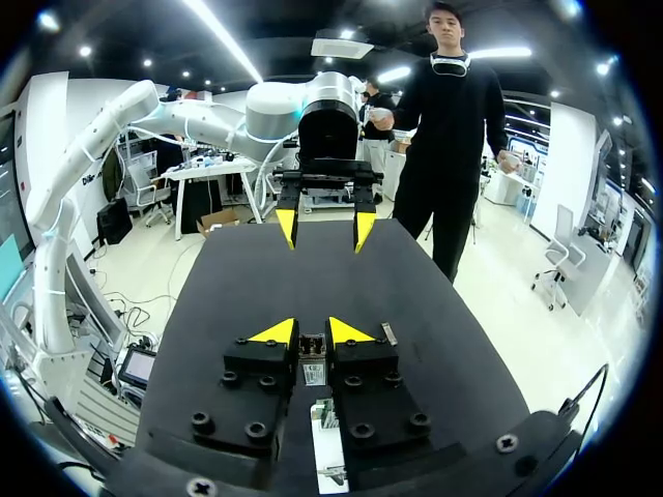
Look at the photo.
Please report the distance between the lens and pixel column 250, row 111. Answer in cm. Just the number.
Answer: 32.8
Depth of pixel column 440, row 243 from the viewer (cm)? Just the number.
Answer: 97.9
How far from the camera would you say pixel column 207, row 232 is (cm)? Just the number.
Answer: 205.0
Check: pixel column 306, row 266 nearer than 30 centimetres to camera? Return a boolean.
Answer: False
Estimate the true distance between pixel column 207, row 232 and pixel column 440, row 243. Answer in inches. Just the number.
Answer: 80.9
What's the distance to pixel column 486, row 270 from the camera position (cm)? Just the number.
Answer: 168.2
